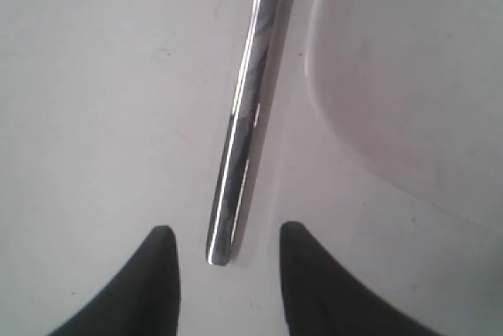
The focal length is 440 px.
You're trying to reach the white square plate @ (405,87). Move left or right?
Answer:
right
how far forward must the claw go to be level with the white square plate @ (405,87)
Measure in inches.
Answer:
approximately 1.6 in
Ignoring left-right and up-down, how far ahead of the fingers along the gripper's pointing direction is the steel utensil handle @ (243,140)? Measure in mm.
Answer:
approximately 51 mm
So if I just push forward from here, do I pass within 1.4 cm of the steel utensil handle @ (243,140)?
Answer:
no
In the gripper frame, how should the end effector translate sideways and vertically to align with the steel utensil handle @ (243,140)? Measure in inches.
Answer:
right: 0.3 in, up: 1.1 in
